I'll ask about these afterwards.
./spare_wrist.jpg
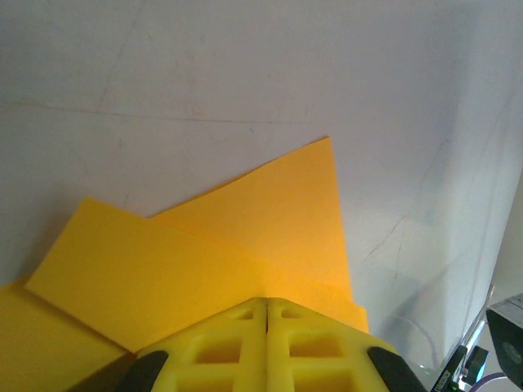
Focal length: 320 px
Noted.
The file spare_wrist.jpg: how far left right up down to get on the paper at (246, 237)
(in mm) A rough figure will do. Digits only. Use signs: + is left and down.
[6, -26]

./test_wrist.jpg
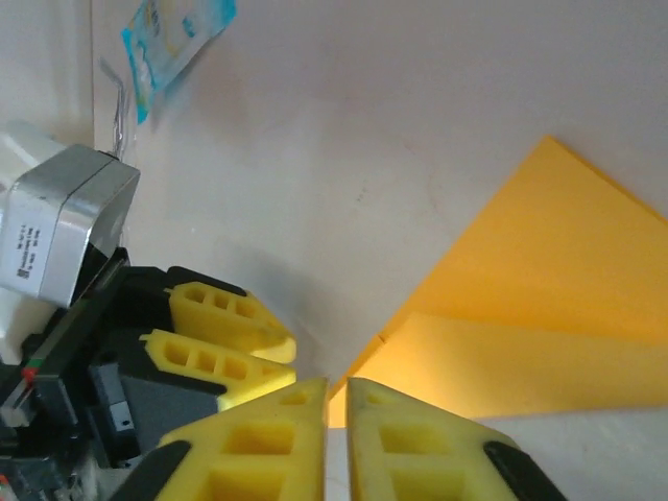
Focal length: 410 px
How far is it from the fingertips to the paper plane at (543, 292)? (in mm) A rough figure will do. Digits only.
79

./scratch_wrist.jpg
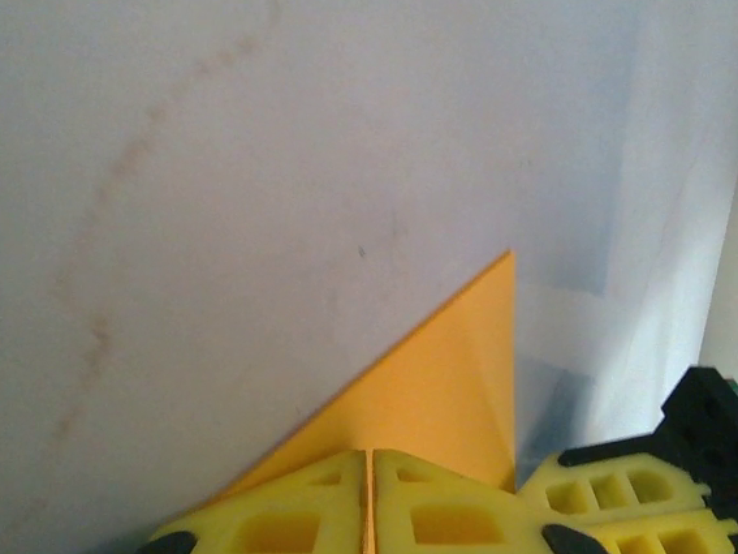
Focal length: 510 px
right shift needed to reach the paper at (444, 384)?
Yep

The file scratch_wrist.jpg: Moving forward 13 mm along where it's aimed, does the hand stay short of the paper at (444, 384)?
Yep

